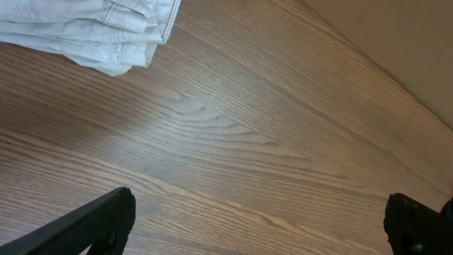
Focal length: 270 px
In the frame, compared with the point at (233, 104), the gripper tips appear lower.
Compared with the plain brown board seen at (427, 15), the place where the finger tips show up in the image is lower.
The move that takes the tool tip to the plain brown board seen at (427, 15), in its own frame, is 0.246 meters right, 0.027 meters up and 0.339 meters forward.
